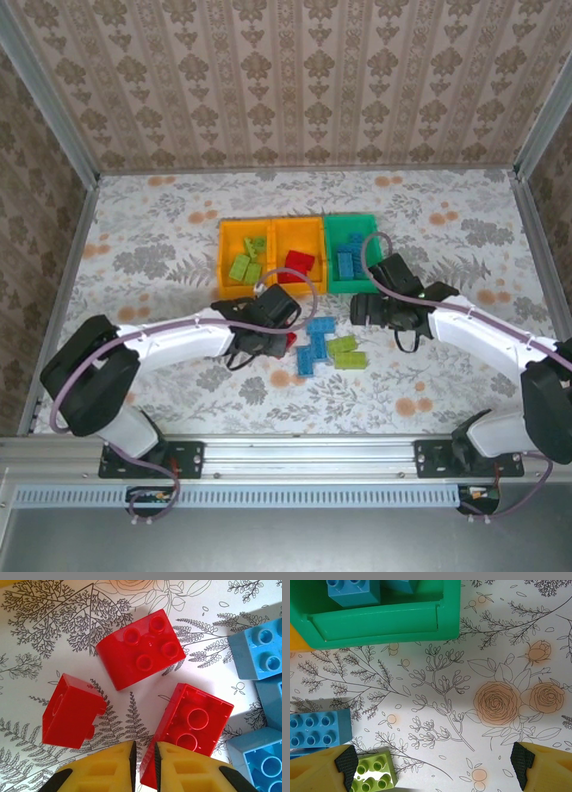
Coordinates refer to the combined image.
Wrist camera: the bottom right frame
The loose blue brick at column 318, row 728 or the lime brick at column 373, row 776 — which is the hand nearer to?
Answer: the lime brick
